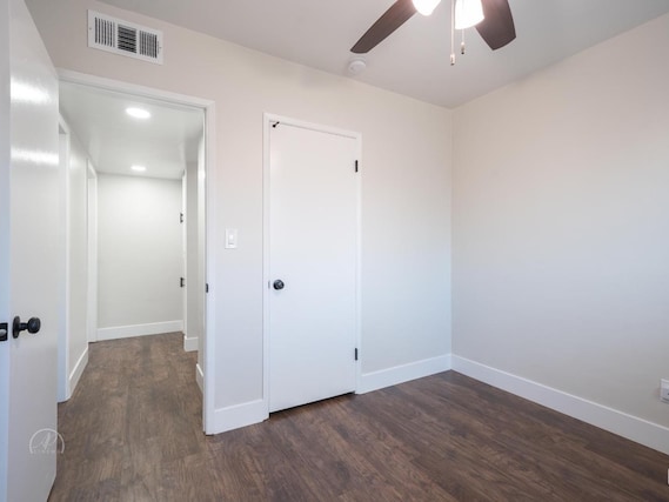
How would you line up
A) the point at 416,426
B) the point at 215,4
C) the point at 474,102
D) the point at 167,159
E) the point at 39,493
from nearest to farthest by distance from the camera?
the point at 39,493 → the point at 215,4 → the point at 416,426 → the point at 474,102 → the point at 167,159

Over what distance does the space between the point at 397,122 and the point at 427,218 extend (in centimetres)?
93

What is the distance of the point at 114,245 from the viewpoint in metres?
4.58

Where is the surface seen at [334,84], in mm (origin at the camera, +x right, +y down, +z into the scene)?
(2, -1345, 2612)

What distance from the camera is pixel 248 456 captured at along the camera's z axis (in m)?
1.92

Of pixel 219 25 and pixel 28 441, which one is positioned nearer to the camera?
pixel 28 441

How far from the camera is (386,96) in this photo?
288 centimetres

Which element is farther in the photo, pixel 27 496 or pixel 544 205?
pixel 544 205

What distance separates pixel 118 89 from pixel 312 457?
2436mm

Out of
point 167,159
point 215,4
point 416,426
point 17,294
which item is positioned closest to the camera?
point 17,294

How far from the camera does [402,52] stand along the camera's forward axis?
2291 millimetres

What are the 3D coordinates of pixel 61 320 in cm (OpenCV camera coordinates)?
(-218, 56, 262)

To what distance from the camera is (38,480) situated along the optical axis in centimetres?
142

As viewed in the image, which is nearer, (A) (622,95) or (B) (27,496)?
(B) (27,496)

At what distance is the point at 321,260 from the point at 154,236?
3421mm

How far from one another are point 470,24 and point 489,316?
2367mm

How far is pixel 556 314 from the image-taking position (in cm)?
248

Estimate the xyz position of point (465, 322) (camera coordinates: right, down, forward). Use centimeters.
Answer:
(129, 71, 317)

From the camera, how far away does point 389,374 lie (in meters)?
2.91

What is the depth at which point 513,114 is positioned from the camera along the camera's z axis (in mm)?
2745

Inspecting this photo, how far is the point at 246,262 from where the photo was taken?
2278 mm

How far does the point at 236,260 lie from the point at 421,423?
173 cm

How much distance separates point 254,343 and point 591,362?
239 cm
